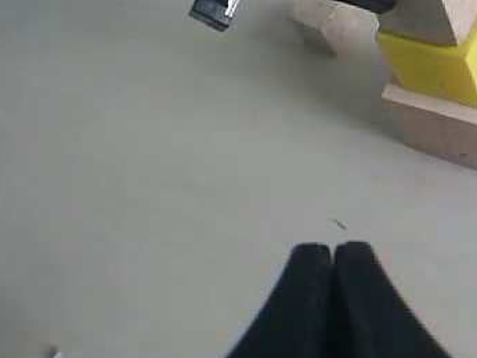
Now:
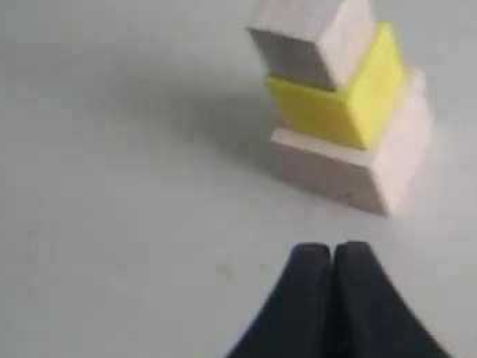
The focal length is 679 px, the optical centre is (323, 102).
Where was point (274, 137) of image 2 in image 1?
[386, 94]
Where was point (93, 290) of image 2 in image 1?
[210, 240]
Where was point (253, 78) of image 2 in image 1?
[364, 33]
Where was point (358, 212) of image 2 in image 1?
[474, 173]
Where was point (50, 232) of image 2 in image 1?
[170, 183]
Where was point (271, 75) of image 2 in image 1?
[382, 30]
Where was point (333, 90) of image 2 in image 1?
[450, 45]
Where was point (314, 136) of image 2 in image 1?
[428, 93]
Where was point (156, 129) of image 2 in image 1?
[269, 86]
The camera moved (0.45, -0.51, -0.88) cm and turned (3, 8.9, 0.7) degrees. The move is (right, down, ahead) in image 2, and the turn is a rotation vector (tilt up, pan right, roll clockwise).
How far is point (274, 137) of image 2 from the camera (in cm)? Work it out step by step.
In image 1: (386, 94)
Lens distortion: small
Corrected for the turn = (386, 94) rotated by (-3, -8.9, -0.7) degrees = (280, 129)
Parallax in y = 129 − 137 = -8 px, too small to triangulate
Estimated depth ≈ 47.1 cm
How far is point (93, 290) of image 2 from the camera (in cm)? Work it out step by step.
In image 1: (210, 240)
Lens distortion: small
Corrected for the turn = (210, 240) rotated by (-3, -8.9, -0.7) degrees = (98, 286)
Parallax in x = 98 − 93 = 5 px, too small to triangulate
Estimated depth ≈ 53.1 cm
